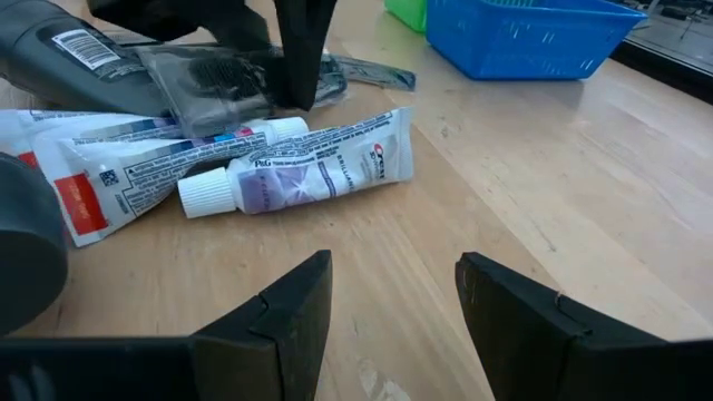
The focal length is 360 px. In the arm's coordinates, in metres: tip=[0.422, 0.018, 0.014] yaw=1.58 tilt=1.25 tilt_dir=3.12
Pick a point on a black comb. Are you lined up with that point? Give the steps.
Black comb: at (213, 78)
Going straight down, the gripper lands at: (382, 309)
Gap right in the picture ≈ -0.078 m
Gap up in the picture ≈ 0.089 m
Picture right, in the arm's axes = (cos(yaw), sin(yaw)) = (cos(1.58), sin(1.58)) = (-0.009, 1.000)
Picture up, in the arm's axes = (-sin(yaw), cos(yaw)) = (-1.000, -0.009)
Move = gap right × picture right + gap up × picture up = -0.078 × (-0.009, 1.000) + 0.089 × (-1.000, -0.009) = (-0.088, -0.079) m
Goal = tip + move = (0.422, 0.018) + (-0.088, -0.079) = (0.334, -0.061) m
Length of the move = √((-0.088)² + (-0.079)²) = 0.118 m
Lined up (within 0.02 m)? 0.118 ≥ 0.02, so no
